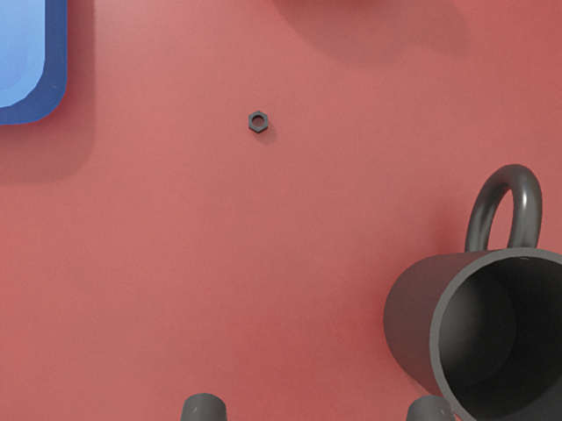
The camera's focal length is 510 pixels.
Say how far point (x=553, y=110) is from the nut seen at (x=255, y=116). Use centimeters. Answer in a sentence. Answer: I'd say 15.2 cm.
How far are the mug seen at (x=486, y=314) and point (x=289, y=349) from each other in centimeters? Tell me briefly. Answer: ~9.6 cm
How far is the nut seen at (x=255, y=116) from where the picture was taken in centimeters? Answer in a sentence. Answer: I'd estimate 25.5 cm.
